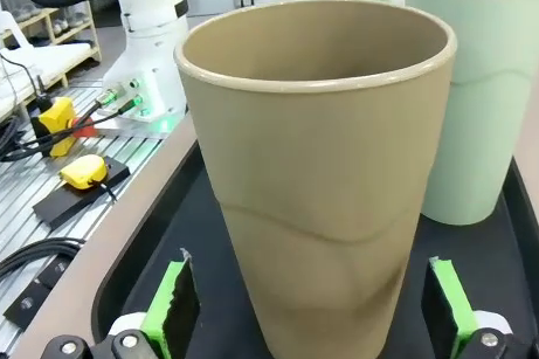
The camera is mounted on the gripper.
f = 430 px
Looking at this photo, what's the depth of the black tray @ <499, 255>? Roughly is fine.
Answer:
24 cm or so.
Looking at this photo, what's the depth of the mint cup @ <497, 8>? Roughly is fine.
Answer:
18 cm or so.
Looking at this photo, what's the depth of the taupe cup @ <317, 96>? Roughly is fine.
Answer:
9 cm or so.
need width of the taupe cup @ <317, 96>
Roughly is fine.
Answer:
Looks like 7 cm.
